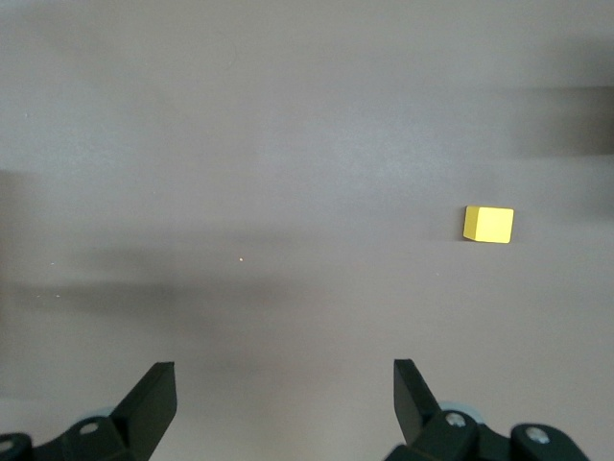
So how far away from us is point 138,32 in this picture?
Options: 22 inches | 12 inches | 76 inches | 41 inches
-> 22 inches
How far is it from point 534,259 over to point 345,137?
Options: 7 inches | 29 inches | 61 inches | 14 inches
-> 14 inches
Quick check: how far is point 94,341 from point 583,306?
Options: 32 inches | 20 inches | 8 inches | 12 inches
-> 32 inches
depth from camera for point 345,137
Options: 16 inches | 22 inches | 31 inches
-> 22 inches
What's the z-distance of point 583,306 from the camera?
Options: 23 inches | 14 inches | 9 inches
-> 23 inches
What's the z-distance of point 432,206 from the camera?
Options: 23 inches | 35 inches | 55 inches | 15 inches
-> 23 inches
